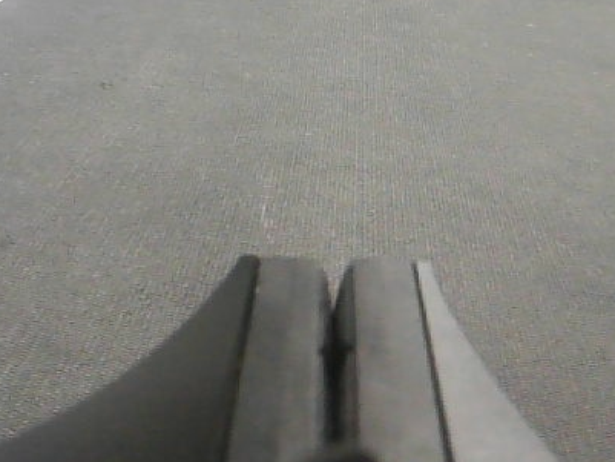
Input: What is the distance between the camera and pixel (586, 419)? (Unit: cm) No need to be exact.
Output: around 28 centimetres
Input: how far away is pixel (493, 425) from pixel (6, 427)
(Unit: cm) No need to be exact.
Output: around 21 centimetres
Input: Along the viewing direction, how far away is pixel (235, 376)? (Unit: cm) No need to be exact.
Output: around 9 centimetres
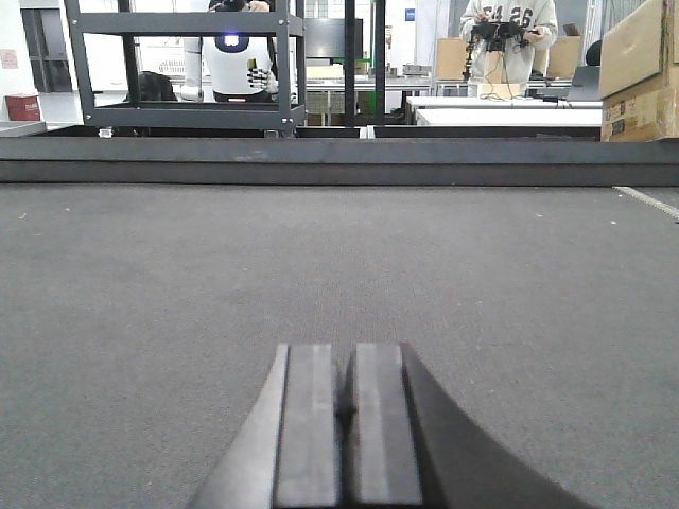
Input: What is the distance between the camera and pixel (385, 372)? (Unit: cm) No need to be exact.
Output: around 10 centimetres
Input: how far away is pixel (349, 468) from pixel (234, 300)
(Unit: cm) No need to be exact.
Output: around 46 centimetres
Input: Along the viewing direction, how far away is pixel (241, 232)? (Unit: cm) No need to be exact.
Output: around 72 centimetres
